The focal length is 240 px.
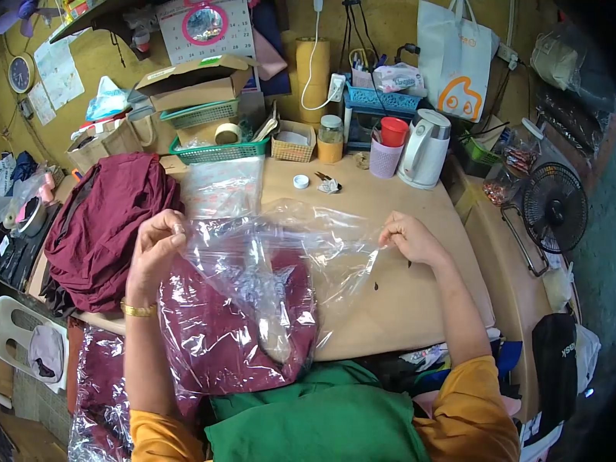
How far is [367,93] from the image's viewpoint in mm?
597

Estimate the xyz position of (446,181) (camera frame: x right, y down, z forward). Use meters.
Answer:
(0.578, -0.205, 0.845)

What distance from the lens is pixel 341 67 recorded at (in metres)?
0.582

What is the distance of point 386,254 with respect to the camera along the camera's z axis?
50.5cm

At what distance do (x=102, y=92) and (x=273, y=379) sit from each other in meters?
1.092

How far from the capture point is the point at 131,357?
0.221 metres

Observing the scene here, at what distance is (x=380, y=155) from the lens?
621 mm

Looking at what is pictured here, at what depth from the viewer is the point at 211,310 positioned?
40.6 centimetres

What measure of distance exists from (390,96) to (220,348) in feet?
2.512

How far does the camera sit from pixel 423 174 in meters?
0.620

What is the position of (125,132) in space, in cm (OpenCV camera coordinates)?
(-57.1, -32.4, 53.8)

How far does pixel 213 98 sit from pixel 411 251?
590 mm

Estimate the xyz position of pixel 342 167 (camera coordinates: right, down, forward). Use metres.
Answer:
(0.108, -0.195, 0.708)

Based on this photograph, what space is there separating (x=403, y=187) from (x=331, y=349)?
0.487 meters

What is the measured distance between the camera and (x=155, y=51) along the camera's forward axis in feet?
1.649

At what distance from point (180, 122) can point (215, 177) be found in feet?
0.685

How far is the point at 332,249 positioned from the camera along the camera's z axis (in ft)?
1.431
